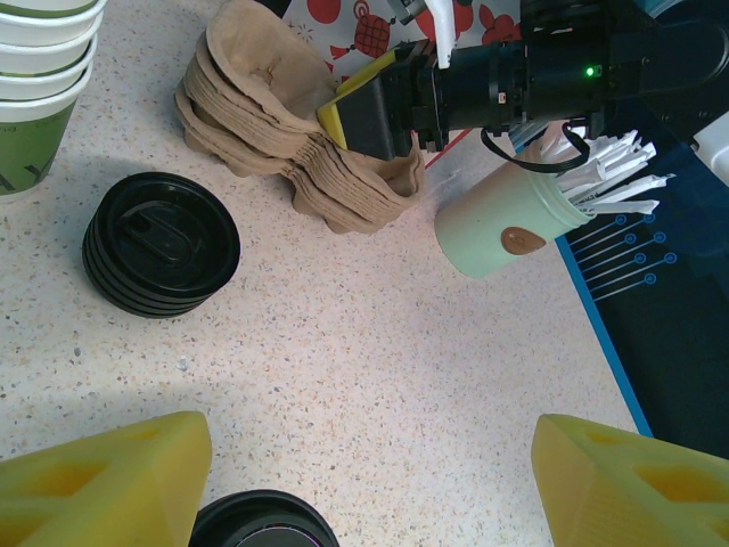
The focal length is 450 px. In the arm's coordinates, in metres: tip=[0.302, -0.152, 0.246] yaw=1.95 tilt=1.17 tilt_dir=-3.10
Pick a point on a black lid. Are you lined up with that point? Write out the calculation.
Black lid: pixel (259, 517)
Where the gripper would land if lowered vertically: (121, 512)
Gap right in the picture: about 0.030 m
Gap up in the picture: about -0.008 m
Picture right, in the arm's axes = (cos(yaw), sin(yaw)) = (cos(1.95), sin(1.95)) = (-0.370, 0.929)
Picture up, in the arm's axes = (-sin(yaw), cos(yaw)) = (-0.929, -0.370)
Move = gap right * picture right + gap up * picture up = 0.030 * (-0.370, 0.929) + (-0.008) * (-0.929, -0.370) = (-0.004, 0.031) m
New position = tip + move = (0.302, -0.152) + (-0.004, 0.031) = (0.298, -0.121) m
Distance to move = sqrt((-0.004)^2 + 0.031^2) = 0.031 m
Lined up (within 0.02 m)? 0.031 >= 0.02, so no
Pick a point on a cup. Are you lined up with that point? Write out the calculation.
Cup: pixel (515, 211)
Where the gripper would land if lowered vertically: (121, 512)
Gap right in the picture: about 0.286 m
Gap up in the picture: about 0.297 m
Picture right, in the arm's axes = (cos(yaw), sin(yaw)) = (cos(1.95), sin(1.95)) = (-0.370, 0.929)
Picture up, in the arm's axes = (-sin(yaw), cos(yaw)) = (-0.929, -0.370)
Move = gap right * picture right + gap up * picture up = 0.286 * (-0.370, 0.929) + 0.297 * (-0.929, -0.370) = (-0.382, 0.156) m
New position = tip + move = (0.302, -0.152) + (-0.382, 0.156) = (-0.080, 0.004) m
Distance to move = sqrt((-0.382)^2 + 0.156^2) = 0.413 m
Lined up (within 0.02 m)? 0.413 >= 0.02, so no
